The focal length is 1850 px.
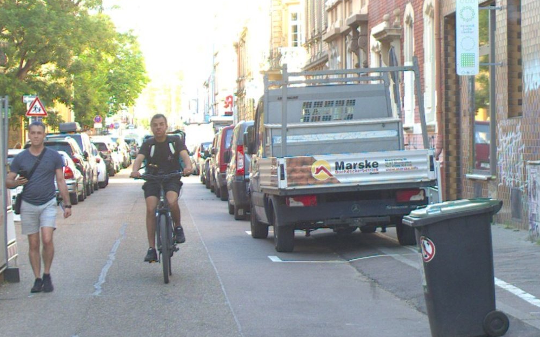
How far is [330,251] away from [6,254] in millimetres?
8033

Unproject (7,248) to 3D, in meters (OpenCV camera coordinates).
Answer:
(-2.63, 0.80, 18.57)

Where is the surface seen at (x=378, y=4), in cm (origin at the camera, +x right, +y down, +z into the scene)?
(293, -440, 5006)

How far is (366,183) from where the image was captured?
24.1 metres

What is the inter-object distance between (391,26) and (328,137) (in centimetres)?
2111

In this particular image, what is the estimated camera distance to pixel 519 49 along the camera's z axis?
95.4 feet

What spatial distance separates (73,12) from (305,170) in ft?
185

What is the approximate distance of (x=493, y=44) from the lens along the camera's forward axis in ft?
95.3

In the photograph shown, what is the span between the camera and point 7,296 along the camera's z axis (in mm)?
17957

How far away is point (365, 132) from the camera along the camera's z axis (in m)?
26.1

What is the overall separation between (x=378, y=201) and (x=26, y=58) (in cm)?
5650

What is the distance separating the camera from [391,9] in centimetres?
4667

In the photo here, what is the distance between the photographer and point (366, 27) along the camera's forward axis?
5197 centimetres

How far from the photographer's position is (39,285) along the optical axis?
19391mm

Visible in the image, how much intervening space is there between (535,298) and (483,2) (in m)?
12.5

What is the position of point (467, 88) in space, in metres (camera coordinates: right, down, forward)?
(3.72, -1.50, 34.98)

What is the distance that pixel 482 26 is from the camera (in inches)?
1143

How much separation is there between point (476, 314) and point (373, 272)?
24.7 ft
